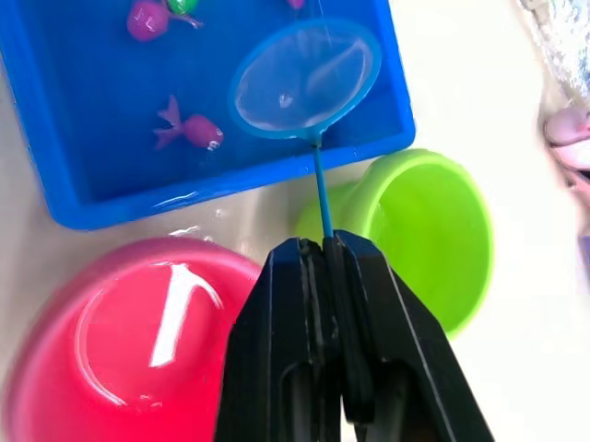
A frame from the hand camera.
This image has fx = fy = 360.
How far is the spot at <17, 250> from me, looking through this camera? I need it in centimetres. Around 18 cm.
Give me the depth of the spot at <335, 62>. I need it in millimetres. 171 mm.
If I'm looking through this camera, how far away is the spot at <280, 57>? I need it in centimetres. Estimated at 18 cm.
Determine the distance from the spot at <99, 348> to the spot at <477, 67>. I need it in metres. 0.42 m
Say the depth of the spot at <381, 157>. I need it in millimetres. That's 210 mm.
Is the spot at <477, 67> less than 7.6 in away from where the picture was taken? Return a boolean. false
